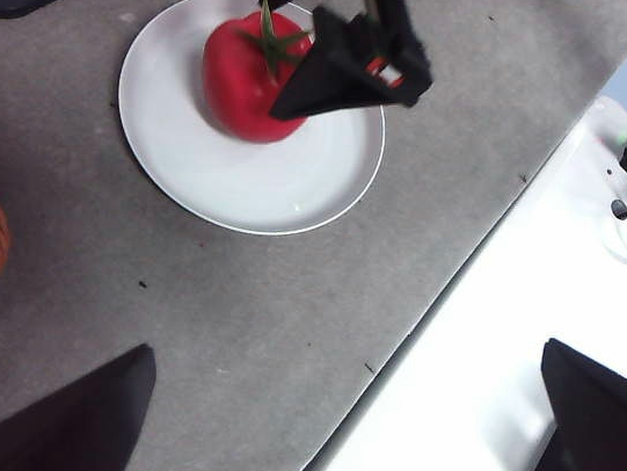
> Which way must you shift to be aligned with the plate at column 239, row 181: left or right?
left
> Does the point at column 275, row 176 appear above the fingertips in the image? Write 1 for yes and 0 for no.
1
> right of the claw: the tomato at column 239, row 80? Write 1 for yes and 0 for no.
0
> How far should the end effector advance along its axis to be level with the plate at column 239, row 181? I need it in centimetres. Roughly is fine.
25 cm
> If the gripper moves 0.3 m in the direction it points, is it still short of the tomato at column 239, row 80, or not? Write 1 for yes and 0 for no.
0
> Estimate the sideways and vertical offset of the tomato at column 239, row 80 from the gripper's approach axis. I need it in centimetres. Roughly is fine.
left: 7 cm, up: 4 cm
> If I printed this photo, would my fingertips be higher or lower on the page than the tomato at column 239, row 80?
lower
